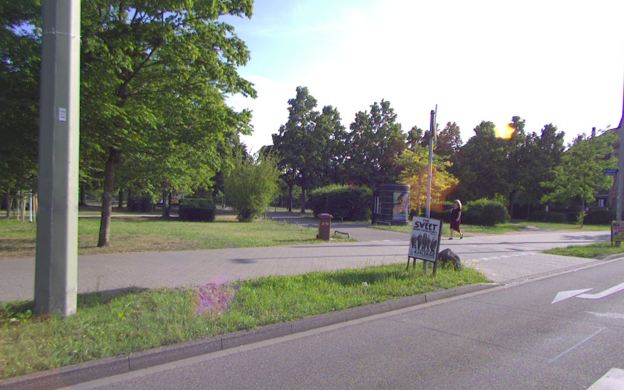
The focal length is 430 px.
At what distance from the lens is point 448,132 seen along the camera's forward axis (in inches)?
2179

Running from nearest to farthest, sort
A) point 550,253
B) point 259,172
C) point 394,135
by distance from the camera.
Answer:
1. point 550,253
2. point 259,172
3. point 394,135

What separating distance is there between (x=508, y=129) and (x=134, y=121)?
56.3 metres

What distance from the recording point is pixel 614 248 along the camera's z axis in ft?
57.6

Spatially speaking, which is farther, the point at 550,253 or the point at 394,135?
the point at 394,135

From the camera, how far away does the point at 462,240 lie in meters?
17.5

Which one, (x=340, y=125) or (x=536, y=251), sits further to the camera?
(x=340, y=125)

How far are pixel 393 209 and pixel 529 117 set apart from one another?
130ft

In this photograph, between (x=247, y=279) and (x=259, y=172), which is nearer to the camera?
(x=247, y=279)

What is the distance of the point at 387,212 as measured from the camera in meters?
27.9

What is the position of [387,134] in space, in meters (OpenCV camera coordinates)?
(8.36, -6.51, 48.91)

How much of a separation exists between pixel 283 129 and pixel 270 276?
42077 millimetres

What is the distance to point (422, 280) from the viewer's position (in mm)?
8296

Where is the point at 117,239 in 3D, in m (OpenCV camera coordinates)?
(-6.01, 1.30, 12.87)

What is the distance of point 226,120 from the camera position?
1333 centimetres

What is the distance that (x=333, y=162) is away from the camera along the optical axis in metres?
49.5

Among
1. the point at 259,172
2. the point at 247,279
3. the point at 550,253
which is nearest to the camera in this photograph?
the point at 247,279

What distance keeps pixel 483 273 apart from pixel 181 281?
679 centimetres

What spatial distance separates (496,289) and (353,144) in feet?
161

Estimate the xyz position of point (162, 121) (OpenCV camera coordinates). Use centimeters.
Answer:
(-429, -203, 1217)

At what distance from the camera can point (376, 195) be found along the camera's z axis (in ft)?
95.6

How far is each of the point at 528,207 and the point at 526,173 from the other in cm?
1675

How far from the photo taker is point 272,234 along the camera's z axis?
54.3ft
